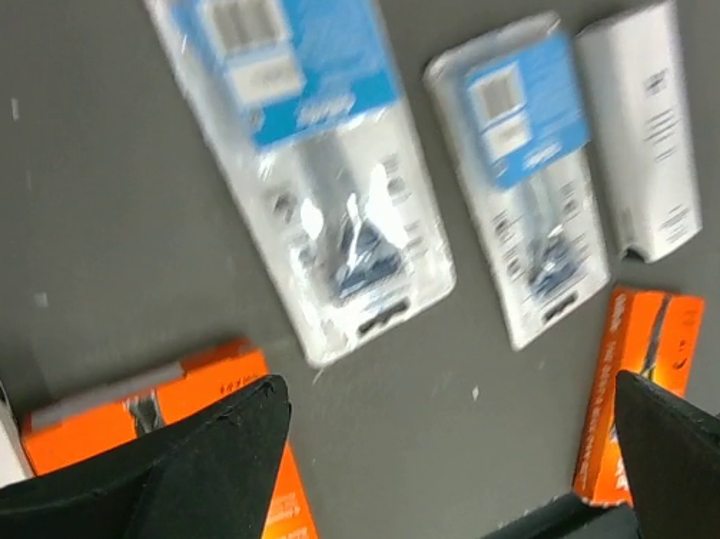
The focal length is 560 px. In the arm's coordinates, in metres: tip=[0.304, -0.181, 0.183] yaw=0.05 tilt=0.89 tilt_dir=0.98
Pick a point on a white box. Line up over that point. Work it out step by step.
White box: at (630, 55)
Where the gripper would land: (256, 300)
Gap right in the image ≈ 0.235 m
Gap up in the image ≈ 0.140 m
Image right, in the arm's axes = (cos(yaw), sin(yaw)) = (cos(0.05), sin(0.05)) = (0.999, 0.050)
Image up, in the arm's axes = (-sin(yaw), cos(yaw)) = (-0.050, 0.999)
Move = gap right × image right + gap up × image up = 0.235 × (0.999, 0.050) + 0.140 × (-0.050, 0.999) = (0.228, 0.152) m
Goal = tip + move = (0.304, -0.181) + (0.228, 0.152) = (0.532, -0.029) m
Distance to move = √(0.228² + 0.152²) = 0.274 m
Lined up already (within 0.02 m)? 0.274 ≥ 0.02, so no
